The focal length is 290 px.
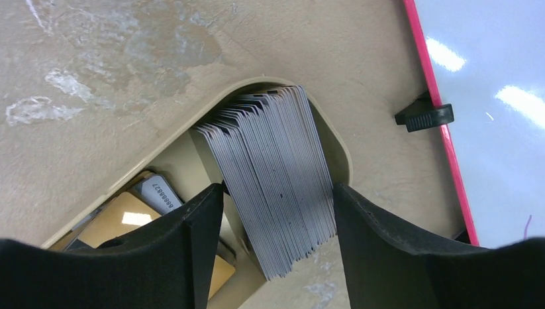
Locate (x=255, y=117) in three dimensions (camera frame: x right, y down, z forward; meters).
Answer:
(-0.008, -0.017, 0.136)

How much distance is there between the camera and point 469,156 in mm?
214

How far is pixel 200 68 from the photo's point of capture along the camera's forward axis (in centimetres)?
17.3

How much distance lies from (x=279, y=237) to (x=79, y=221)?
0.118 metres

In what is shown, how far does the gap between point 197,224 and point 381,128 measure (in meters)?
0.172

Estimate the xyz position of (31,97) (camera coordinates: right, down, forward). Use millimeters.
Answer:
(-124, -29, 150)

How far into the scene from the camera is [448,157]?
8.60 inches

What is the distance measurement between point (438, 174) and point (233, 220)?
0.625 feet

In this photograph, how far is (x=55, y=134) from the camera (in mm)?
157

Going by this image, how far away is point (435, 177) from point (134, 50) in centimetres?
25.6

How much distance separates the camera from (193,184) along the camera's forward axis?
0.611 feet

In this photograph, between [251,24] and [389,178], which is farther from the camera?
[389,178]

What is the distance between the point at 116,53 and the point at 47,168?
7.3cm

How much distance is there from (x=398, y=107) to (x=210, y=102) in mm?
146

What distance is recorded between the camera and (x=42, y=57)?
0.485 feet

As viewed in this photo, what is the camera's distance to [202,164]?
0.608 ft

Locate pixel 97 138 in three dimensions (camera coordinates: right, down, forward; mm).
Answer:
(-98, -9, 163)

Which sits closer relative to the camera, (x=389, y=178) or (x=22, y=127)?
(x=22, y=127)

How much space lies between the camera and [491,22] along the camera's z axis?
180 millimetres

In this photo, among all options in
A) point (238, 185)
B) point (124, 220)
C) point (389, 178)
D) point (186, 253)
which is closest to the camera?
point (186, 253)

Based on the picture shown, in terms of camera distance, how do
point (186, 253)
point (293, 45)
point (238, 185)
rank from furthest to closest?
point (293, 45)
point (238, 185)
point (186, 253)

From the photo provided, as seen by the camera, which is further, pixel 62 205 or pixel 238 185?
pixel 62 205

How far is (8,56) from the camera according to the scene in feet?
0.472
